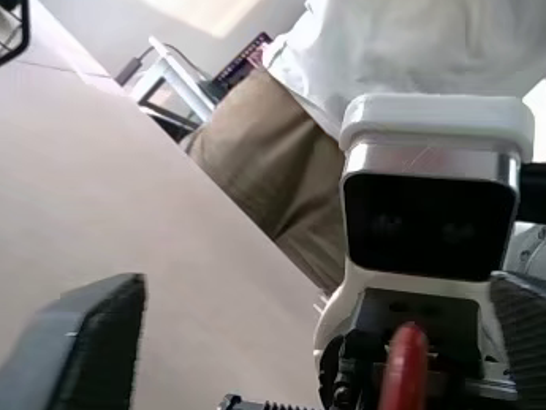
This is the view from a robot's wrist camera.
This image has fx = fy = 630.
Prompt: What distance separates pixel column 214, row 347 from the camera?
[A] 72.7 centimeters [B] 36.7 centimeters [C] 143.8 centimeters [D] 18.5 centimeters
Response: B

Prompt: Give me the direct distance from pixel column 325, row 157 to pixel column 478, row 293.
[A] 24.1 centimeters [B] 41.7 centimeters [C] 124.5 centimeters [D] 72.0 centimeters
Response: D

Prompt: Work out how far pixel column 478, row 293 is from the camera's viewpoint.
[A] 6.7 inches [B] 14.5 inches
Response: A

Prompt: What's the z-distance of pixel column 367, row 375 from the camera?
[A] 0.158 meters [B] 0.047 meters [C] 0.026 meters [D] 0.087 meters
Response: A

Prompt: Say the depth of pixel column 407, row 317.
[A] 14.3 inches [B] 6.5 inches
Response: B

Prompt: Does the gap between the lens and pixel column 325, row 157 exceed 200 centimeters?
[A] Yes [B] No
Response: B

